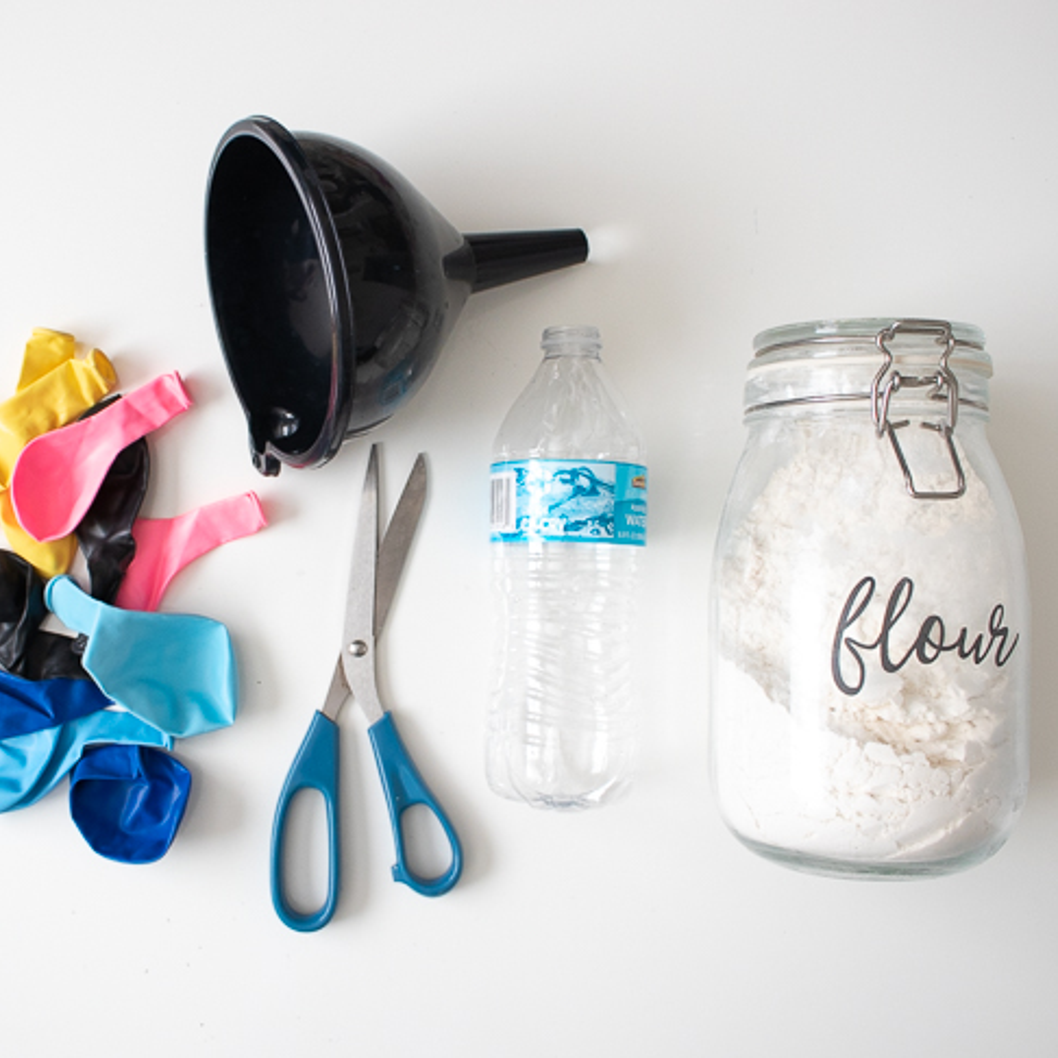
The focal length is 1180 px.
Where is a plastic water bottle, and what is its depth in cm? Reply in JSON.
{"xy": [567, 584], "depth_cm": 52.7}
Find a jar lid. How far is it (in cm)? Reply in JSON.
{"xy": [854, 334], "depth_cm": 44.6}
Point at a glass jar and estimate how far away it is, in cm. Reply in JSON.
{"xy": [871, 606], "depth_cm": 41.9}
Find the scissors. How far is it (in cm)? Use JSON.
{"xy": [360, 684], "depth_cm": 51.9}
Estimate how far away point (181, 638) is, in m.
0.526
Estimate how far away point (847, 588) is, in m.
0.422
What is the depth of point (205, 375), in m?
0.540
